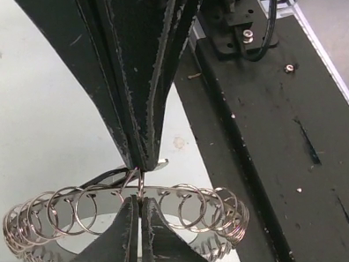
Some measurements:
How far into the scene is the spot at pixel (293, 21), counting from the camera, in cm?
40.2 cm
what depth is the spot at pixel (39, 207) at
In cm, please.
16.2 cm
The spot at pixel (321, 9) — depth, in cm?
42.3 cm
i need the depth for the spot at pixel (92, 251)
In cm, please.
8.6 cm
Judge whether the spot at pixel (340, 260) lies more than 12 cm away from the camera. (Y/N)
Y
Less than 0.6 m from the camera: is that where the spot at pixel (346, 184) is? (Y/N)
Y
